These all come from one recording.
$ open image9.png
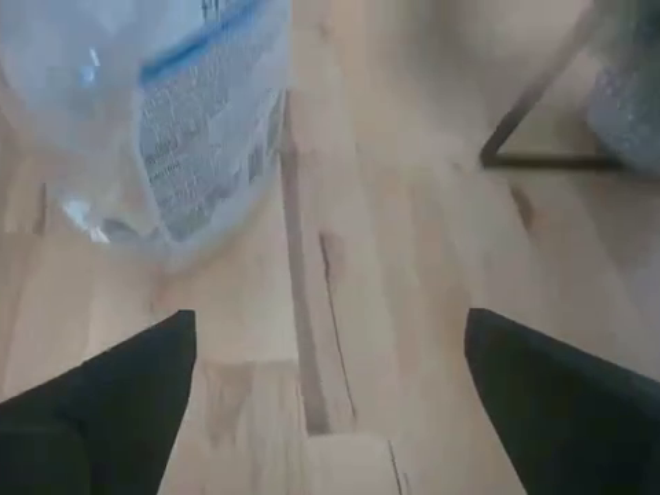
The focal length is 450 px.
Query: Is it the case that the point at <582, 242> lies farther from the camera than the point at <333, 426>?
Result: Yes
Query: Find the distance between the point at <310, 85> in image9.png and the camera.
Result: 27.7cm
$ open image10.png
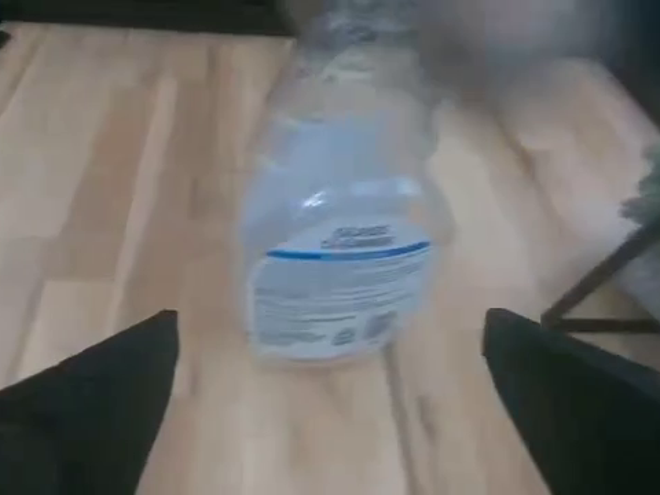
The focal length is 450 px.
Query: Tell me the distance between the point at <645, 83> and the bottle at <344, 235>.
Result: 56.1cm
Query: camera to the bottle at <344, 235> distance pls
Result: 19.2cm
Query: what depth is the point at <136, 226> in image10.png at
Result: 32.3cm
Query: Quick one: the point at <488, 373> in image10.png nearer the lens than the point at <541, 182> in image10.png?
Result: Yes
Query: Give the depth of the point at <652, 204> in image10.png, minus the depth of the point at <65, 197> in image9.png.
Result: 9.8cm
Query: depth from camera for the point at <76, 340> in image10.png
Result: 26.0cm
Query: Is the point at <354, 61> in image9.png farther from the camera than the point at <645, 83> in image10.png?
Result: No
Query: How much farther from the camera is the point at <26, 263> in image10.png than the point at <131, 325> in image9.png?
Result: 10.2cm
